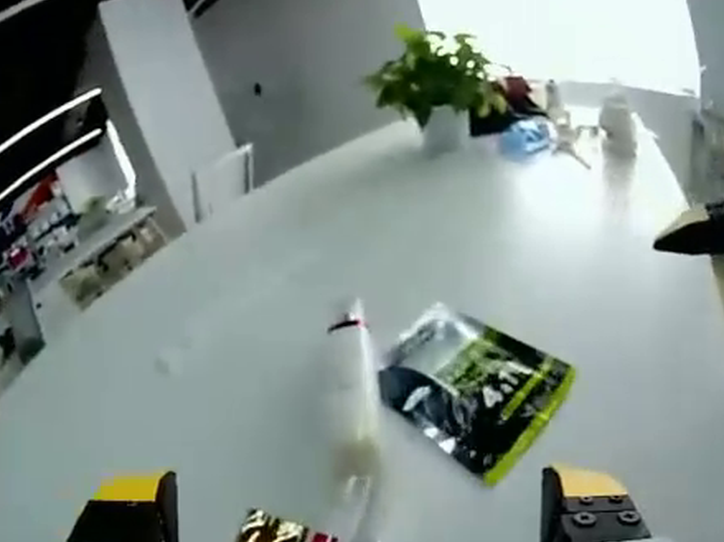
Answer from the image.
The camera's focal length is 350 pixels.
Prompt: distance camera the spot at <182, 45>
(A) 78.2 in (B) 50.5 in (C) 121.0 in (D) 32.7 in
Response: A

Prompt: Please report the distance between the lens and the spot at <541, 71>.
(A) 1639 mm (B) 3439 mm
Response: A

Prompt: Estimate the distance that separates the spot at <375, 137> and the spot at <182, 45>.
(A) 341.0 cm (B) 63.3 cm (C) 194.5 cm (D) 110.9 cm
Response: C

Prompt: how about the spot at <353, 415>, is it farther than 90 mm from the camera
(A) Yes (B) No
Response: A

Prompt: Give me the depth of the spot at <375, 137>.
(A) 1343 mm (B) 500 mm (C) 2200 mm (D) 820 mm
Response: A

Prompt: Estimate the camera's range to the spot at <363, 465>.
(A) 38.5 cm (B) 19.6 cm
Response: B

